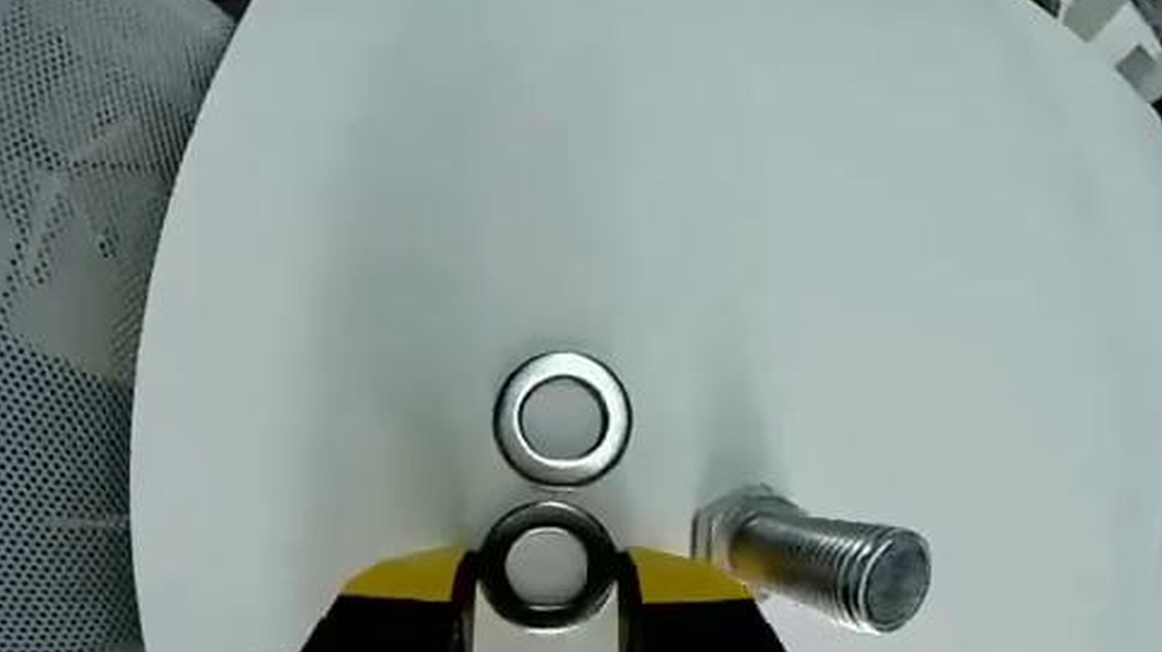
Edge to edge, the washer @ (564, 364) spans 3.7 cm.
